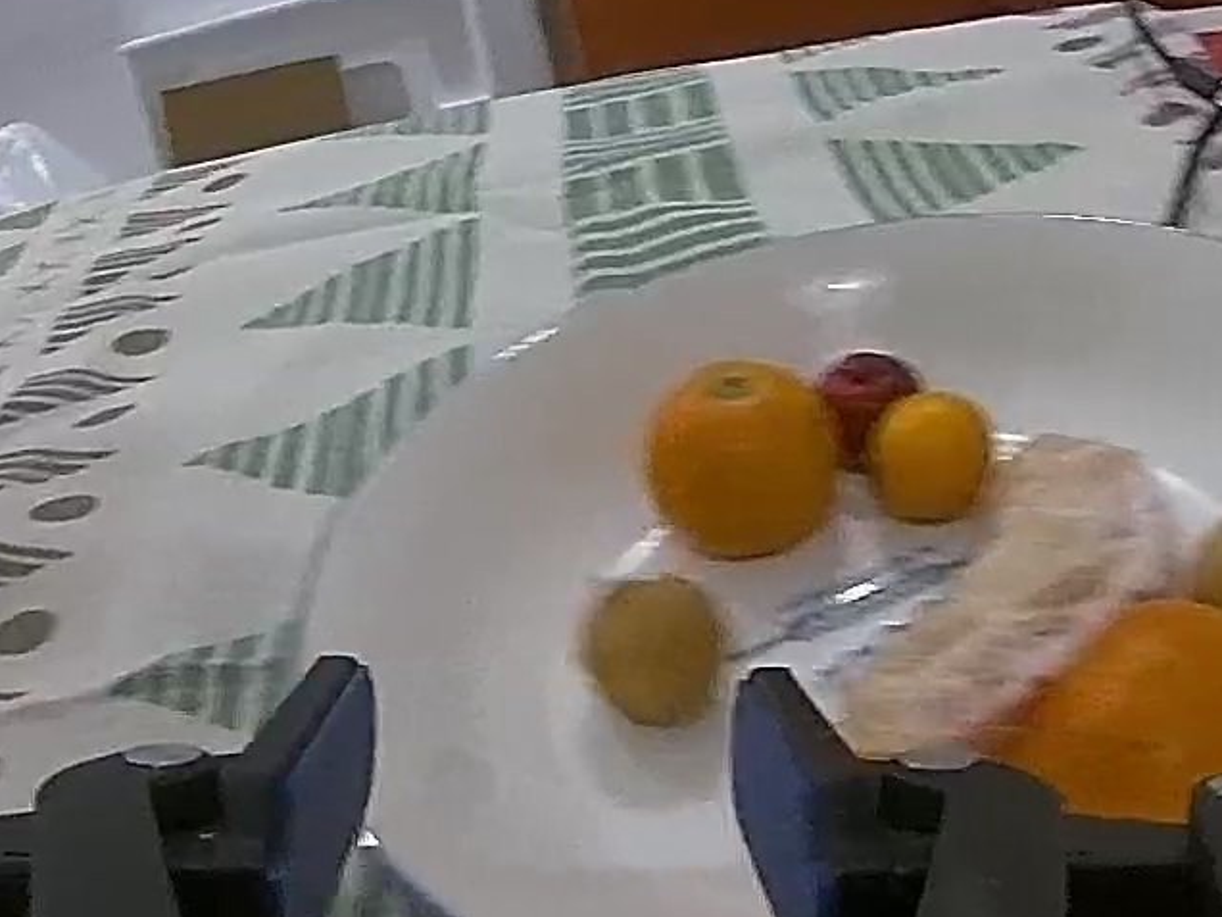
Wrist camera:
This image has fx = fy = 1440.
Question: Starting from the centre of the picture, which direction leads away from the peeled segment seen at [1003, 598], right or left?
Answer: Left

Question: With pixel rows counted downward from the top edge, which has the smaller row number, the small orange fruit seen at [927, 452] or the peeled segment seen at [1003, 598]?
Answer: The small orange fruit

